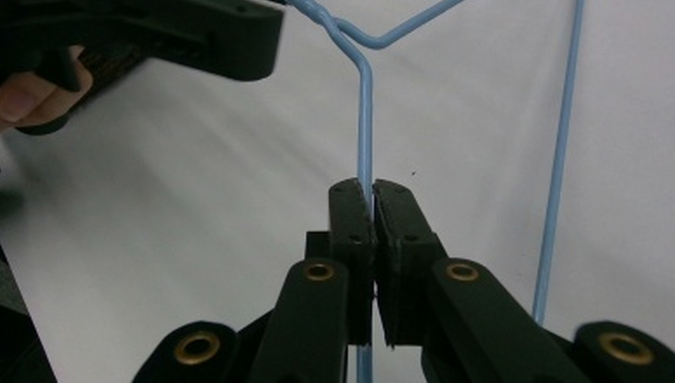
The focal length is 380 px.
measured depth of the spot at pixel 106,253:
21.5 centimeters
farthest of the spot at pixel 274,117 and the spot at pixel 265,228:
the spot at pixel 274,117
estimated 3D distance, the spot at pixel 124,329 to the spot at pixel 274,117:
14.3 centimeters
